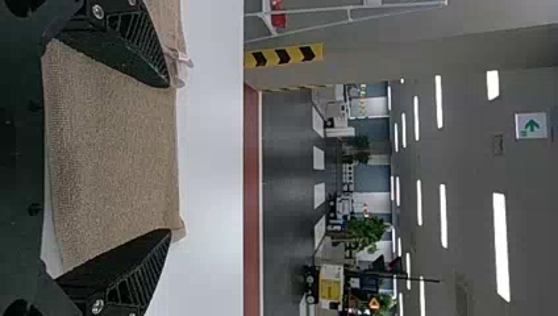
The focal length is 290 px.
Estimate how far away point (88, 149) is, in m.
0.254
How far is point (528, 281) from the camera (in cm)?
290.1
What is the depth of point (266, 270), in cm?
336.8
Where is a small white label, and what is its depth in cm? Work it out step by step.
Position in the image: (532, 128)
Edges: (531, 114), (532, 139)
Apparent span = √((532 - 531)² + (139 - 114)²) = 25 px
Real span ≈ 22.2 cm
Distance from the camera = focal length · real span / apparent span = 290 · 22.2 / 25 = 257.5 cm
